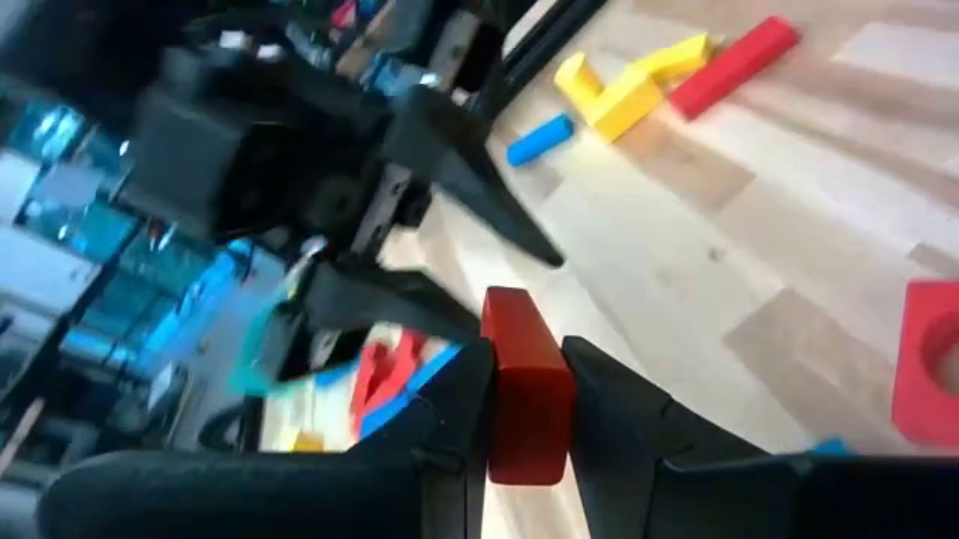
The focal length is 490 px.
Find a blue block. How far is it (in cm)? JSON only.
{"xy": [555, 132], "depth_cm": 48.3}
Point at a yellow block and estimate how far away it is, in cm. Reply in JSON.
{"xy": [678, 60], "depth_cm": 40.0}
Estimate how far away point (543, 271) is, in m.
0.408
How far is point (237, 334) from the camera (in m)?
3.665
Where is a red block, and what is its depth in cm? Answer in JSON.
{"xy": [770, 38], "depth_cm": 34.4}
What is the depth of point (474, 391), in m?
0.076
